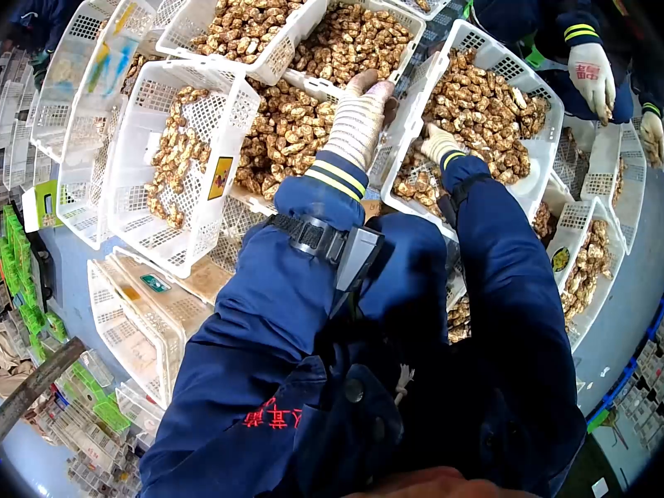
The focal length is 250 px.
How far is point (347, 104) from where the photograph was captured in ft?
0.83

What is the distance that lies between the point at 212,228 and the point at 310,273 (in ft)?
1.51

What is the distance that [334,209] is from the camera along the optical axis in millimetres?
240

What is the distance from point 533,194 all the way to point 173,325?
0.99 m

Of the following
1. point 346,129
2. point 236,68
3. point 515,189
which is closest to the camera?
point 346,129

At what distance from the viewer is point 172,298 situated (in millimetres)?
683

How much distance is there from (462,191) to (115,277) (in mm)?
975

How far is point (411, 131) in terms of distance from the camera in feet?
1.35

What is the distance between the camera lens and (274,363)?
0.767ft

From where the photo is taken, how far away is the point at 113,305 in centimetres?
74.6

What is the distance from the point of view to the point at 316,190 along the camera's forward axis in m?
0.23

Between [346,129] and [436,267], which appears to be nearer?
[346,129]

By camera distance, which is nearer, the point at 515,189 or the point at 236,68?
the point at 236,68

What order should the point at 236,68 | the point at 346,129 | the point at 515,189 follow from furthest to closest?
1. the point at 515,189
2. the point at 236,68
3. the point at 346,129

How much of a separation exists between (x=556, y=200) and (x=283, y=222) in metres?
0.98

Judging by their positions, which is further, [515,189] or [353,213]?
[515,189]

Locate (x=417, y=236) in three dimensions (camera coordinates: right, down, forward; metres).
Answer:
(0.142, -0.021, 0.406)

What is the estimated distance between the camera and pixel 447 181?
0.43 meters

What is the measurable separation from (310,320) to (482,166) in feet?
1.26

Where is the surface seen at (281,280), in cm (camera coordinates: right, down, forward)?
(-4.8, 3.0, 23.8)

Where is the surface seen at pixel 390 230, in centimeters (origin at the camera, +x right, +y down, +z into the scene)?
(9.8, -3.1, 42.0)

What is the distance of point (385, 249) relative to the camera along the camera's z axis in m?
0.41

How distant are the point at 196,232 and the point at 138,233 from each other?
0.27m
